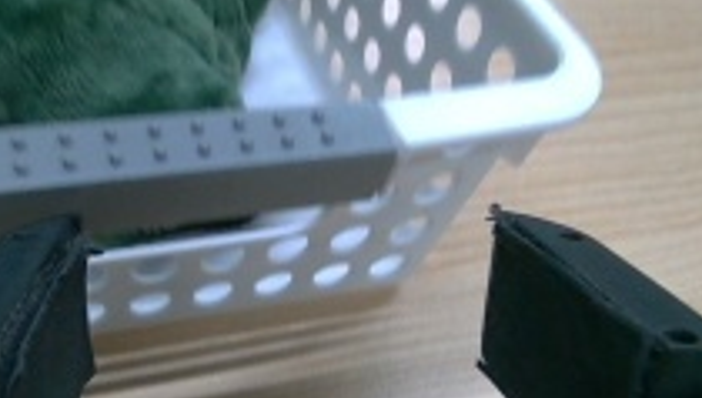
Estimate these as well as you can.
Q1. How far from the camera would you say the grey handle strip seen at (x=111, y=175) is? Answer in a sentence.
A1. In camera coordinates, the grey handle strip seen at (x=111, y=175) has a depth of 96 mm.

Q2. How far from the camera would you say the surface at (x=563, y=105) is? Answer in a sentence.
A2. In camera coordinates, the surface at (x=563, y=105) has a depth of 131 mm.

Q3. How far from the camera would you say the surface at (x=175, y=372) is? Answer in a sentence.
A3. In camera coordinates, the surface at (x=175, y=372) has a depth of 157 mm.

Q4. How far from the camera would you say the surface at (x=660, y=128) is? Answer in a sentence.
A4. In camera coordinates, the surface at (x=660, y=128) has a depth of 262 mm.

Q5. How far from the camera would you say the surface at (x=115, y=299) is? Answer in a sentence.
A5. In camera coordinates, the surface at (x=115, y=299) has a depth of 145 mm.

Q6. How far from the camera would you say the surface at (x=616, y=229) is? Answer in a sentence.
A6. In camera coordinates, the surface at (x=616, y=229) has a depth of 224 mm.

